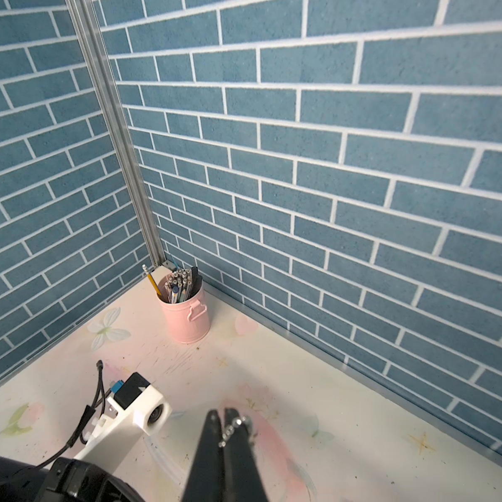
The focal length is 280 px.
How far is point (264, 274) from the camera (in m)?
0.565
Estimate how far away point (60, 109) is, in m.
0.553
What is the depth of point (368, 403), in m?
0.467
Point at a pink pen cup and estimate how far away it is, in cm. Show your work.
Location: (185, 316)
Edge pixels: (167, 322), (207, 310)
Span in pixels = √((207 − 167)² + (322 − 310)²) = 42 px
True span ≈ 8.3 cm
Distance = focal length × true span / span in pixels = 280 × 8.3 / 42 = 55.3 cm
